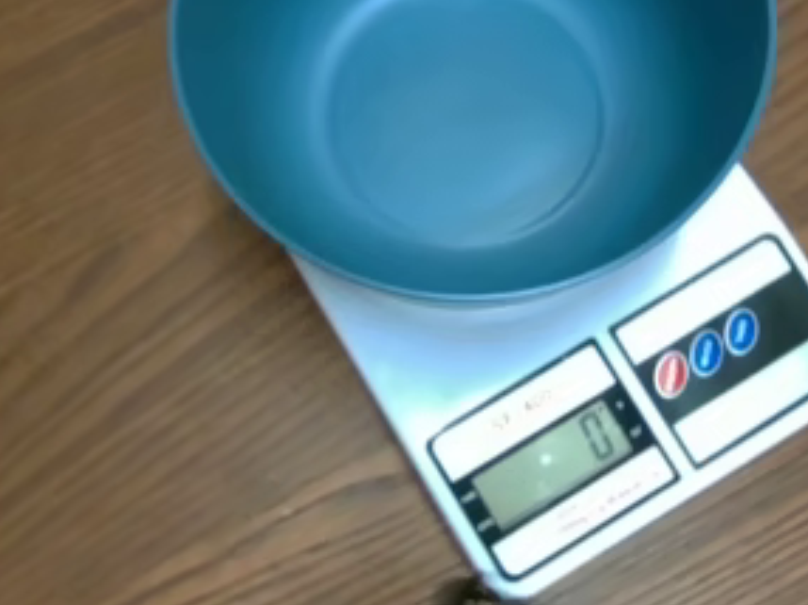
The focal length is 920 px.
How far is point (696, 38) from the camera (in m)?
0.283
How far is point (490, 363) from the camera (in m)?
0.311
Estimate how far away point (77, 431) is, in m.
0.335
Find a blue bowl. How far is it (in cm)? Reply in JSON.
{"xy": [476, 29], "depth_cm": 31.9}
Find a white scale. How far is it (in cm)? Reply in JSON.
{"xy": [574, 402], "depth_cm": 30.9}
